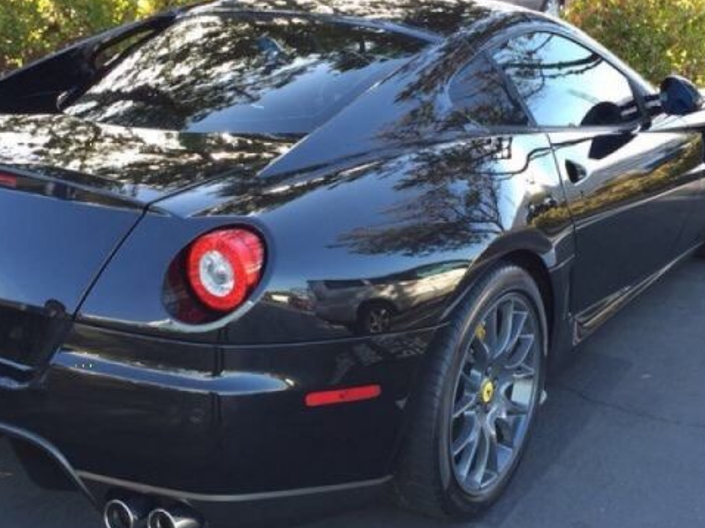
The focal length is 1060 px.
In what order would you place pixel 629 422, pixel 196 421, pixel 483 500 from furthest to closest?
pixel 629 422 → pixel 483 500 → pixel 196 421

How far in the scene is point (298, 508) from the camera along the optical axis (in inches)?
106

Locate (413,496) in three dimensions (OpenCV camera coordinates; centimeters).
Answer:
(17, 66, 300)

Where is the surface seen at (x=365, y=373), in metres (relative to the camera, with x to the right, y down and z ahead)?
(0.03, 0.28, 2.70)

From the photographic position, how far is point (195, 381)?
8.08 ft

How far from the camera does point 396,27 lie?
368cm

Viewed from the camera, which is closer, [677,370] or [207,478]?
[207,478]

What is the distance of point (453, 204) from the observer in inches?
120

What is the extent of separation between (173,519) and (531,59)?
222 centimetres

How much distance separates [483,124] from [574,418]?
1.22 m

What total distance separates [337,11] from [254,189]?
4.56 feet

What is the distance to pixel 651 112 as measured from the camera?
4493 mm

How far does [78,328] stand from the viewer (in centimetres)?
252

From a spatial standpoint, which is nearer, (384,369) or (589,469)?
(384,369)

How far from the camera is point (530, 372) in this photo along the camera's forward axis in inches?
136

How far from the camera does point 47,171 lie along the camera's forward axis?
2727mm

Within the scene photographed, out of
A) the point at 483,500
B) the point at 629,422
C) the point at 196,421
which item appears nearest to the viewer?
the point at 196,421

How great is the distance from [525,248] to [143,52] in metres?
1.60

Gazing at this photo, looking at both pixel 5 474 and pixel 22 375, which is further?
pixel 5 474

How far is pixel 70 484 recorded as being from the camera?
8.73 feet

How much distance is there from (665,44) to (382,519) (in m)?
7.17

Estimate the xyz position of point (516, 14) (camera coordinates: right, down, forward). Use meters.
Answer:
(0.62, -0.94, 4.02)

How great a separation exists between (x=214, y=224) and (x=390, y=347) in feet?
1.88
